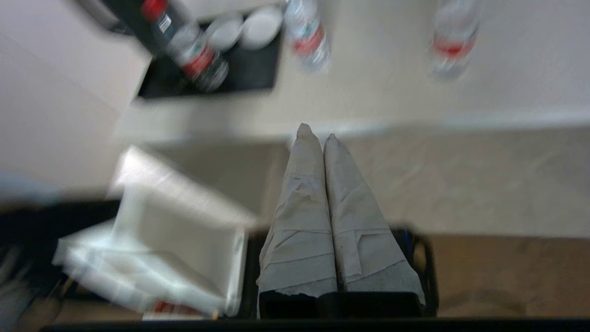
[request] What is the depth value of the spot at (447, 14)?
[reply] approx. 436 mm
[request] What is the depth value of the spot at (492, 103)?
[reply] approx. 492 mm
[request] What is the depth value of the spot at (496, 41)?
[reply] approx. 529 mm
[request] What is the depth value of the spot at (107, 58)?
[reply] approx. 1584 mm
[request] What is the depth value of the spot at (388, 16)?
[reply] approx. 613 mm
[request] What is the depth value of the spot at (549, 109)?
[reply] approx. 461 mm
